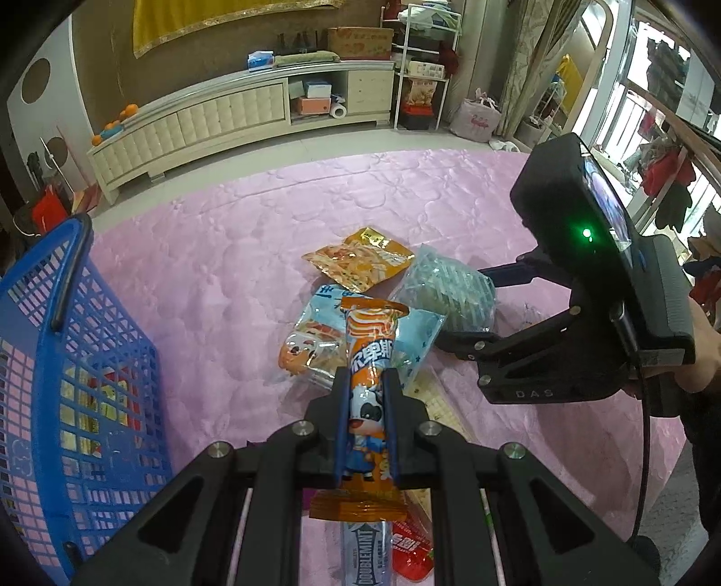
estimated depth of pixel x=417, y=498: 0.13 m.
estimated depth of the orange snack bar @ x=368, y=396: 0.10 m.
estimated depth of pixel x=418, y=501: 0.12 m.
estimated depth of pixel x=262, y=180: 0.31 m.
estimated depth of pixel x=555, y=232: 0.07 m.
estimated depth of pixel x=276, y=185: 0.30 m.
